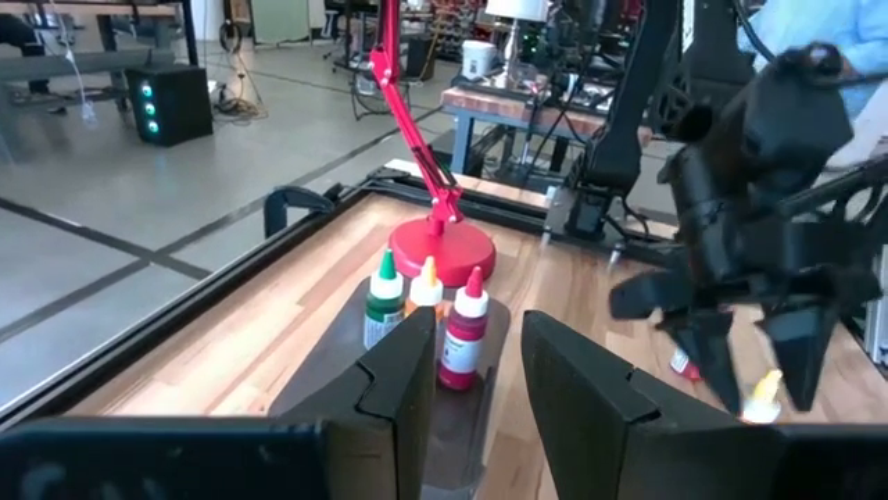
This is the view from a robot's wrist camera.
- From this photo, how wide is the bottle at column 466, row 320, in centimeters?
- 3.4 centimeters
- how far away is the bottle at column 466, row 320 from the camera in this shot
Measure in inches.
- The depth is 15.0 inches.
